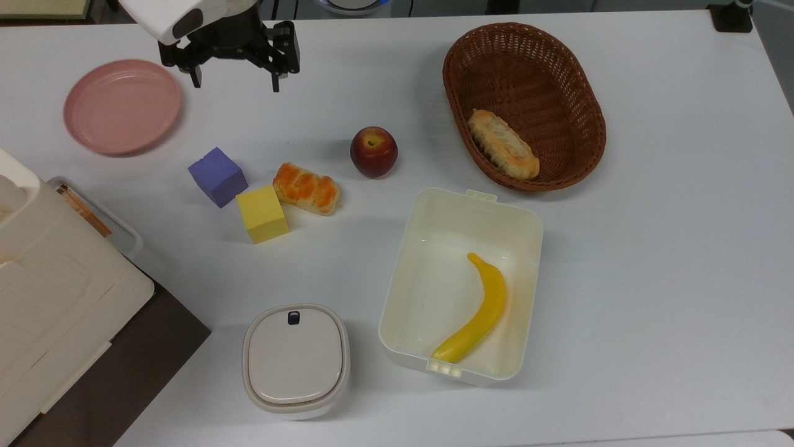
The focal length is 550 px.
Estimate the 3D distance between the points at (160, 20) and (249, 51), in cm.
13.8
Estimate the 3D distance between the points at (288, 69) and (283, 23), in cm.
5.6
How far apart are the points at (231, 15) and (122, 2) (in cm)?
9.3
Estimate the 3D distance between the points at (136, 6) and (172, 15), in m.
0.032
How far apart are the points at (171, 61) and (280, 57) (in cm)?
12.0
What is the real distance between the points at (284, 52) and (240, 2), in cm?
10.7
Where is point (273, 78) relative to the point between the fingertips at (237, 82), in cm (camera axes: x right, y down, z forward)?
5.0, 0.1, -2.4
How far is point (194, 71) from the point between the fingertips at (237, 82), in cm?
5.6
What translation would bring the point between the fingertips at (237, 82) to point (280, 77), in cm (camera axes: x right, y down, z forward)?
5.7, -0.1, -1.8
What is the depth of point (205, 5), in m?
0.488
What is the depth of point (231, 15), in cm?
52.8
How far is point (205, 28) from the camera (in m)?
0.538
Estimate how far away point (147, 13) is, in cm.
47.3
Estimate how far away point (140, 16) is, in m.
0.475
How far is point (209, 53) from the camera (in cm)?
59.9
